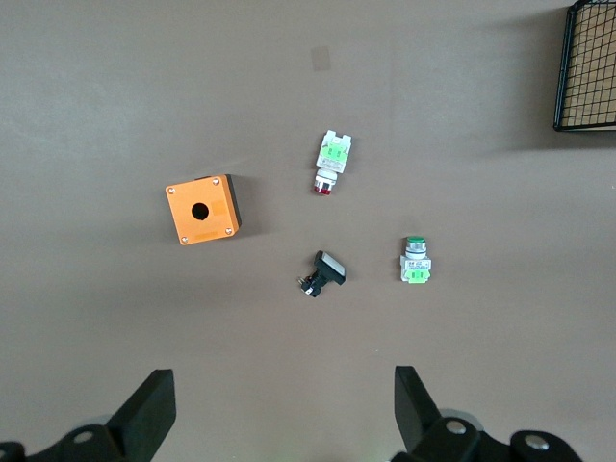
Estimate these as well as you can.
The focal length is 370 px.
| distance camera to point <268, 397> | 0.600 m. |
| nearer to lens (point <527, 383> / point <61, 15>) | Point <61, 15>. |
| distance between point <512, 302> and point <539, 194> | 0.167 m. |
